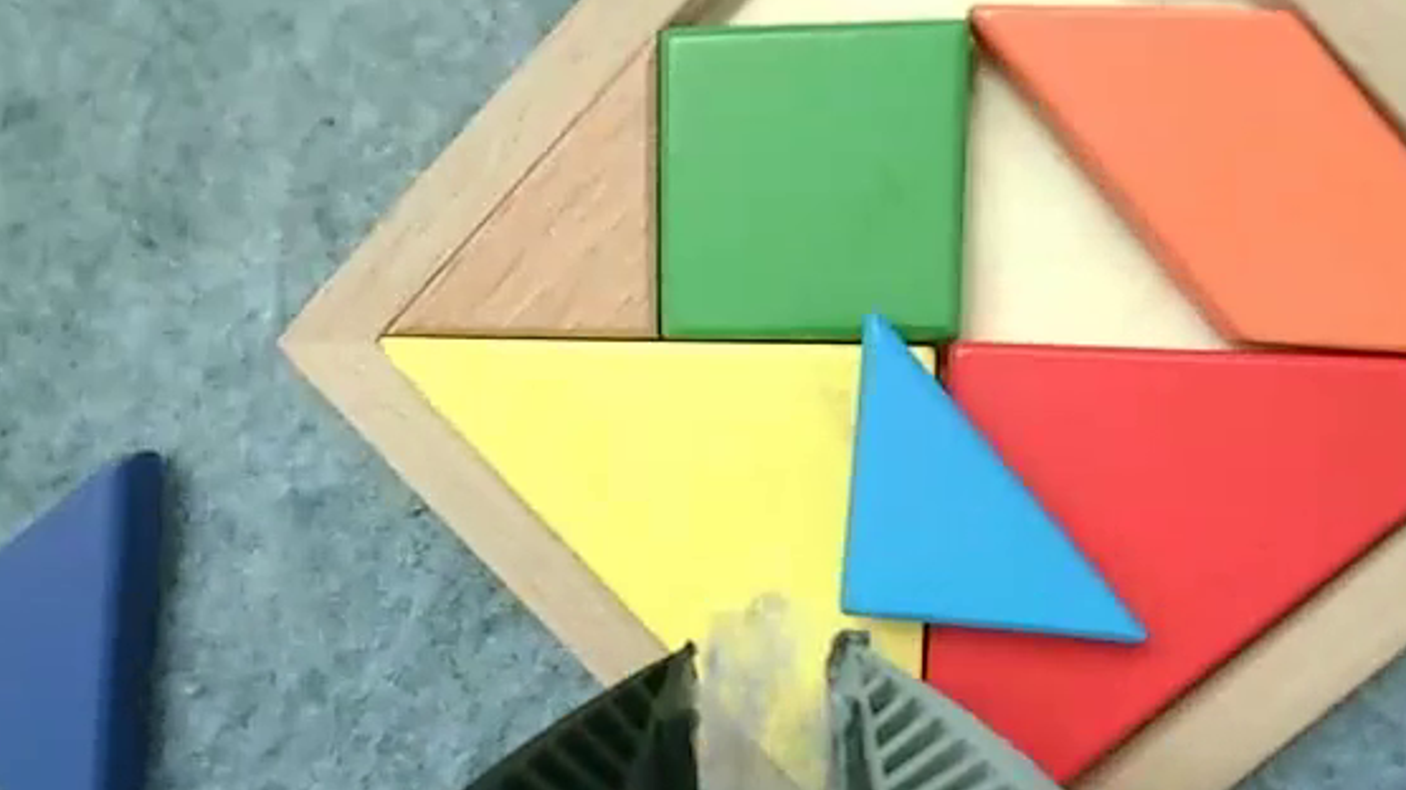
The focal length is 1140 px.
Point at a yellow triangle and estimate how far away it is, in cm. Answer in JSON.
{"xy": [627, 451], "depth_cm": 14.0}
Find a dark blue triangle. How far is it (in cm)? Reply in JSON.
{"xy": [54, 672], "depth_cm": 15.7}
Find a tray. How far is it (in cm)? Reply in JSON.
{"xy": [485, 175], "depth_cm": 13.8}
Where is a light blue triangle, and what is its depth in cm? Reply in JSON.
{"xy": [941, 505], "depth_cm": 13.2}
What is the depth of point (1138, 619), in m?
0.134
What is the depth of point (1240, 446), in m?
0.129
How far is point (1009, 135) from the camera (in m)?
0.136
